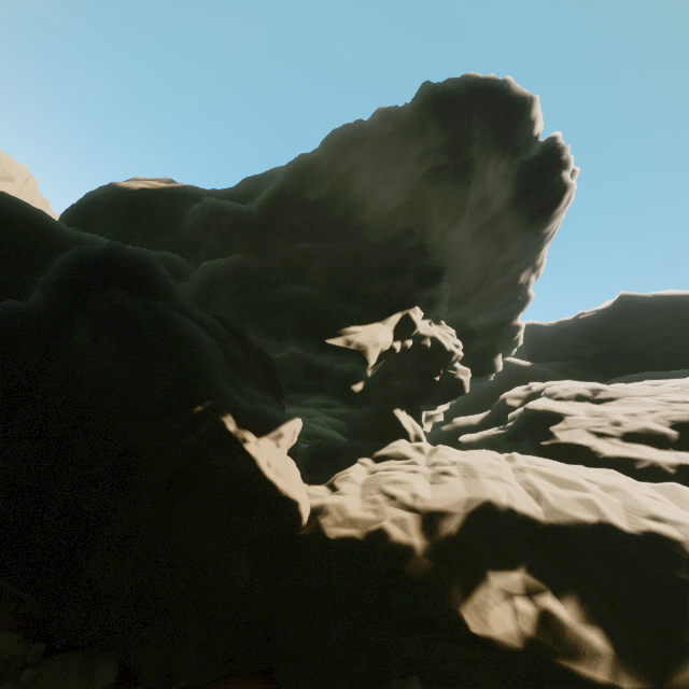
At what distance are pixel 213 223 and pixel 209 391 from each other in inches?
671

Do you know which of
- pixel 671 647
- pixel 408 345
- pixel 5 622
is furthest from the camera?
pixel 408 345

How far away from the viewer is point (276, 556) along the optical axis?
8875 millimetres

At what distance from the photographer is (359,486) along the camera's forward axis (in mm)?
10773

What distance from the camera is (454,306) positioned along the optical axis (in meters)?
27.3

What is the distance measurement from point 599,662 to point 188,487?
969 cm

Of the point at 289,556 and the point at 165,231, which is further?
the point at 165,231

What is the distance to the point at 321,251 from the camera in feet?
55.9

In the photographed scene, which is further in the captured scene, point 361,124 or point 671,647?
point 361,124

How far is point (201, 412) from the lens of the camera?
28.5 ft

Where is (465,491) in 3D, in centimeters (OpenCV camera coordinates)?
(339, 411, 964)

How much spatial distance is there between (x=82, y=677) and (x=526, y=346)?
54525 mm

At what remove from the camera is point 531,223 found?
78.3 feet

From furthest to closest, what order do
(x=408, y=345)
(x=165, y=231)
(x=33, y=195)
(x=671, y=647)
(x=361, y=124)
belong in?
(x=33, y=195), (x=165, y=231), (x=361, y=124), (x=408, y=345), (x=671, y=647)

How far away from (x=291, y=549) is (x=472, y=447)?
17650 millimetres

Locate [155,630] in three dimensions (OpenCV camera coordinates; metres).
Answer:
(-4.58, 6.94, 8.36)

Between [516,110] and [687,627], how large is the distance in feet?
87.9

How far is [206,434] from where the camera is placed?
8.77 meters

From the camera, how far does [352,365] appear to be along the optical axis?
1308cm

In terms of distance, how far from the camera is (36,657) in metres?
7.81

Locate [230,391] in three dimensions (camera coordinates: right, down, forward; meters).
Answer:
(-3.15, 1.30, 9.55)

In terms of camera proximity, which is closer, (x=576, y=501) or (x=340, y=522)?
(x=340, y=522)

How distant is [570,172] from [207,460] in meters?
30.4
